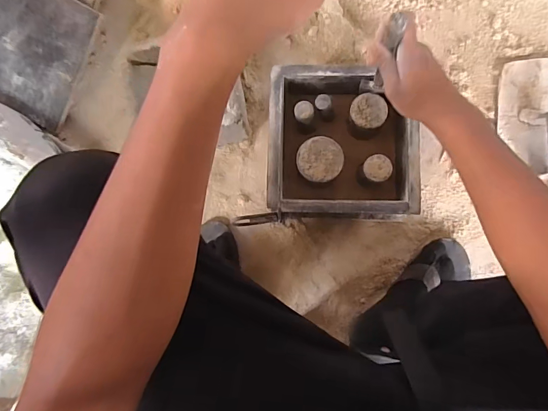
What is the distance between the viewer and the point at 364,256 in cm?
69.5

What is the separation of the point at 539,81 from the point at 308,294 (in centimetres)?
58.3

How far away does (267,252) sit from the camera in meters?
0.720

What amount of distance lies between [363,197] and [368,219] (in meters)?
0.048

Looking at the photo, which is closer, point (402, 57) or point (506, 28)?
point (402, 57)

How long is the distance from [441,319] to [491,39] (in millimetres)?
548

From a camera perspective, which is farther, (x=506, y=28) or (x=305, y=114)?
(x=506, y=28)

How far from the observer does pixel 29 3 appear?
0.685 metres

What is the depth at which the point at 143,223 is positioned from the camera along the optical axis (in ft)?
0.697

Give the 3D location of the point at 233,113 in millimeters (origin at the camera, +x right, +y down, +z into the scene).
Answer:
(-69, -158, 630)

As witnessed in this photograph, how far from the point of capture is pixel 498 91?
682 mm

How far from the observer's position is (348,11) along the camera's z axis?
2.382ft

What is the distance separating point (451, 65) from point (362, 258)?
0.408 meters

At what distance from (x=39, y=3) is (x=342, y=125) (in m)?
0.602

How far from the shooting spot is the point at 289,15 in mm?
219

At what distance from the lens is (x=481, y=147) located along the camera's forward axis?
372 mm

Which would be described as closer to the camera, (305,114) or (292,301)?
(305,114)

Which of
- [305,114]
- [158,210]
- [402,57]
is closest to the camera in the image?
[158,210]

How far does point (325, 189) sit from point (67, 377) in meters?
0.532

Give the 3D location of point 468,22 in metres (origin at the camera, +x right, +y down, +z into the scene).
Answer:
(0.378, -0.357, 0.705)

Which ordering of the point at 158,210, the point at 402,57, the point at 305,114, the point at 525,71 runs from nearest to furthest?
1. the point at 158,210
2. the point at 402,57
3. the point at 305,114
4. the point at 525,71

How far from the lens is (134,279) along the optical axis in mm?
214

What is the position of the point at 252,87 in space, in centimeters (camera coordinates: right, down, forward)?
(-4.2, -23.2, 72.3)
